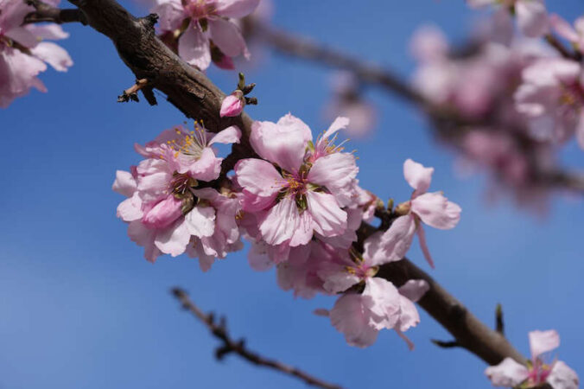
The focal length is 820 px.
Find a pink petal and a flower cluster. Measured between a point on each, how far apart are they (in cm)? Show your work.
Pink petal: pixel (282, 142), depth ~ 24.2 cm
Flower cluster: pixel (284, 218), depth ~ 24.5 cm
Difference across the image ~ 2.2 cm
Depth difference = 24.5 - 24.2 = 0.3 cm
Distance = sqrt(difference across the image**2 + depth difference**2) = sqrt(2.2**2 + 0.3**2) = 2.2 cm
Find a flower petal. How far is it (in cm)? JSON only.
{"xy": [436, 210], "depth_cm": 26.7}
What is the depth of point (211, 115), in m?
0.249
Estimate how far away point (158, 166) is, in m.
0.248
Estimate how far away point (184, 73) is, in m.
0.245
